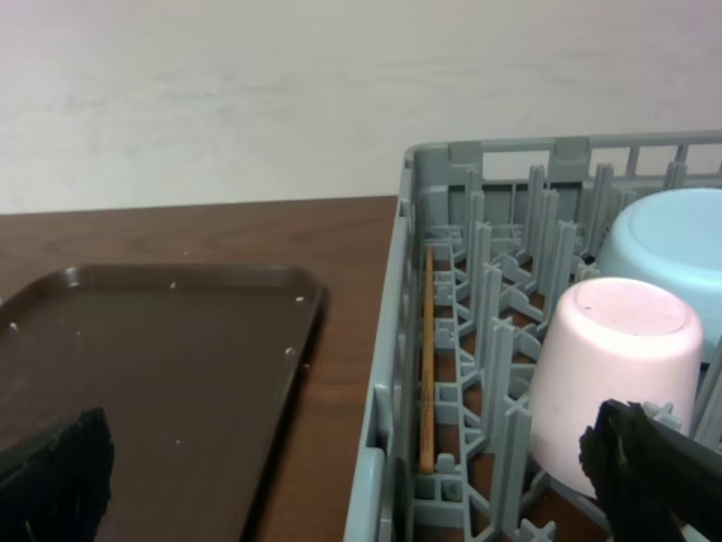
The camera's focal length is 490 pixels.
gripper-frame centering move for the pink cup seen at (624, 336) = 12 cm to the right and 4 cm down.
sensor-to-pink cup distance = 20 cm.
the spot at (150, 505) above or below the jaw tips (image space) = Below.
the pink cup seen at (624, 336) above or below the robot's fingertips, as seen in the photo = Above.
